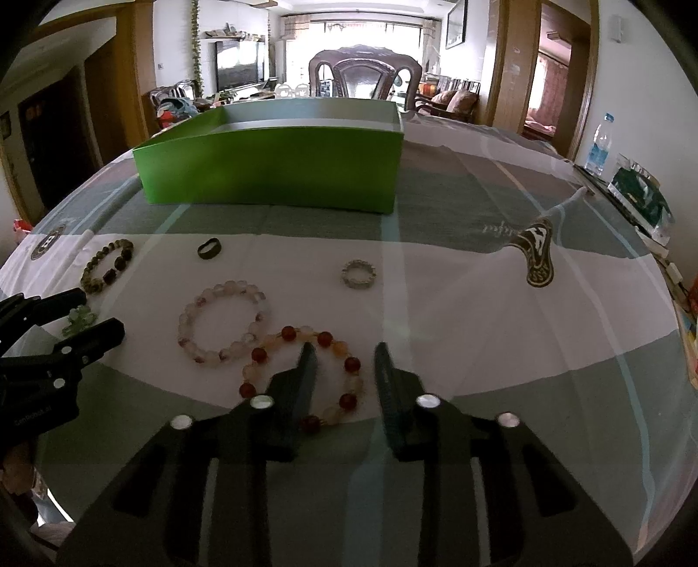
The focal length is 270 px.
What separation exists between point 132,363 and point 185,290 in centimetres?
6.3

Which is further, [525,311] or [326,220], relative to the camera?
[326,220]

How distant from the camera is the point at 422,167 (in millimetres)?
314

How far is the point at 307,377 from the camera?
99mm

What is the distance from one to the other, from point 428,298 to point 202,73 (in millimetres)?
4443

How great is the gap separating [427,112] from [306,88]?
110.80 inches

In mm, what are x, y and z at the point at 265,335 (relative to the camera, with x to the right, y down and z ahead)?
(-43, 28, 140)

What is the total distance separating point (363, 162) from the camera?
192mm

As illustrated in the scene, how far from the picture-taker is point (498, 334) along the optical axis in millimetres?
142

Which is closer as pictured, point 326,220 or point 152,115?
point 326,220

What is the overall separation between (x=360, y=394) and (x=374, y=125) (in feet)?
1.115

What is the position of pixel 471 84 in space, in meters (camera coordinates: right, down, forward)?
(1.333, -2.094, 2.009)

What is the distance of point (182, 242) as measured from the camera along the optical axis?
0.641 ft

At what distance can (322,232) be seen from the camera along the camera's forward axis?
0.205 m

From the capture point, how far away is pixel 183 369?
0.395 ft

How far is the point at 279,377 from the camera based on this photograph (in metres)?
0.090

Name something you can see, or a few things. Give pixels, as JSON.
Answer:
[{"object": "red-beaded bracelet", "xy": [352, 365]}]

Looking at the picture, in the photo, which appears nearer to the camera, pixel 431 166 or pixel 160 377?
pixel 160 377
